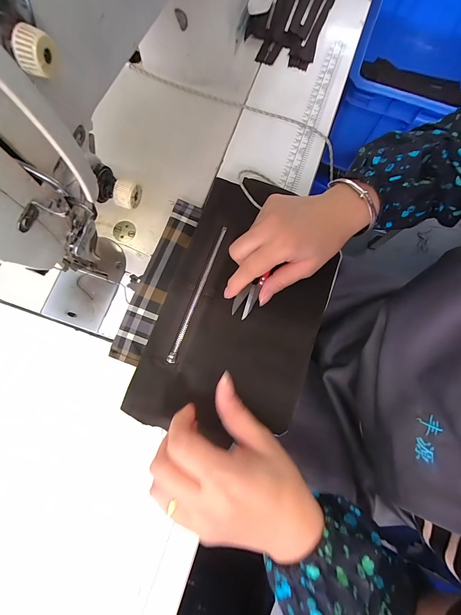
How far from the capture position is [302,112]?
0.36 meters

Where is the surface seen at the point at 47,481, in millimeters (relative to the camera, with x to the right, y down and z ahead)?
(-254, 241, 395)

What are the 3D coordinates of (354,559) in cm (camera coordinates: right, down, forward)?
(9.3, 18.8, 21.3)

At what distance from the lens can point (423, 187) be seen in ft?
0.90

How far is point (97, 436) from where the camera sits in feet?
1.50

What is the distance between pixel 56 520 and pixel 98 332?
0.28 metres

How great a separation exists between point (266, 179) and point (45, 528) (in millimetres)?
517

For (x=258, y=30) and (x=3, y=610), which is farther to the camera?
(x=258, y=30)

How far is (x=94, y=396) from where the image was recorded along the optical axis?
478 millimetres

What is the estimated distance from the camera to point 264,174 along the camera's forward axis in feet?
1.11

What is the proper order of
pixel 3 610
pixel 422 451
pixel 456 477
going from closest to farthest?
1. pixel 456 477
2. pixel 422 451
3. pixel 3 610

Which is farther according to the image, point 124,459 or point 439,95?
point 439,95

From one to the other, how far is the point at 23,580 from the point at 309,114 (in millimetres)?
642

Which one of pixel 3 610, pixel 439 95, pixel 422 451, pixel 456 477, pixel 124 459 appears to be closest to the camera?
pixel 456 477

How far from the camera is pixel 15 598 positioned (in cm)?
30.5

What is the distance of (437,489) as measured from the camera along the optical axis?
0.22 m

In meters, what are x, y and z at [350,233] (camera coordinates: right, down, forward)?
(0.120, -0.074, 0.286)

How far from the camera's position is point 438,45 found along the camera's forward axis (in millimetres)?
804

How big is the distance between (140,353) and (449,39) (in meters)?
1.15

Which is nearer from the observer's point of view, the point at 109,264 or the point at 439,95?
the point at 109,264

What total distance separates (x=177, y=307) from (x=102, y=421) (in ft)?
0.98

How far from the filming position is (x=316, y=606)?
0.676ft

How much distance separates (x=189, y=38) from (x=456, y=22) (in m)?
0.87
